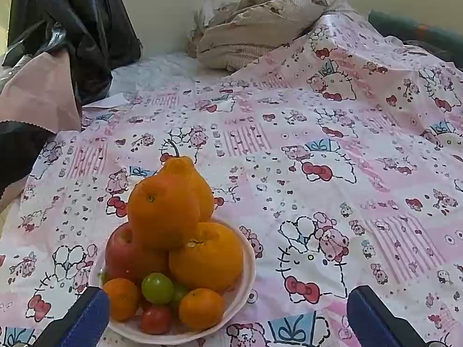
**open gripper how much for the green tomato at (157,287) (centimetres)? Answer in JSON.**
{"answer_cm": 3.3}

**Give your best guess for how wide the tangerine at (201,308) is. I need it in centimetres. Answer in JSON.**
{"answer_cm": 4.3}

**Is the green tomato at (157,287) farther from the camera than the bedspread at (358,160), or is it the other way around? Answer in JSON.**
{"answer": "bedspread"}

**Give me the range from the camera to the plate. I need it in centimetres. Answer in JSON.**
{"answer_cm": 30.0}

